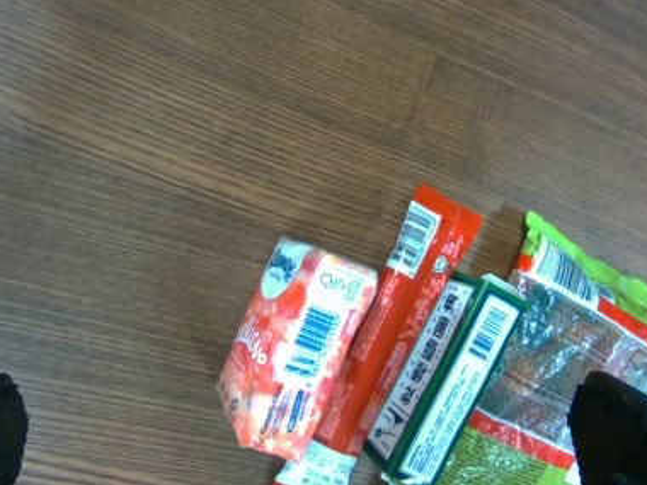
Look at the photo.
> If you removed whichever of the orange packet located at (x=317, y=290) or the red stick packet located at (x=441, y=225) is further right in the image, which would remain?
the orange packet
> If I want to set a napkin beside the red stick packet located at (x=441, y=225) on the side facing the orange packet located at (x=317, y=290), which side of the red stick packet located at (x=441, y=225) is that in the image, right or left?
left
